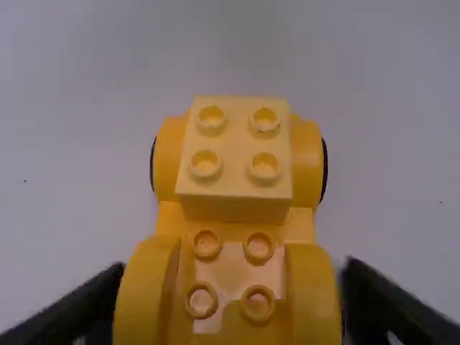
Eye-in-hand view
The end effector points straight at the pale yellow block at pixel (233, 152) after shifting 0 cm to the left and 4 cm up.
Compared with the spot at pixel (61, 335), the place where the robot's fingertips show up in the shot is higher.
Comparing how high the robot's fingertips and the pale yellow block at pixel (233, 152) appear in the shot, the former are lower.
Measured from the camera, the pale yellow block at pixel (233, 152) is 8 cm away.
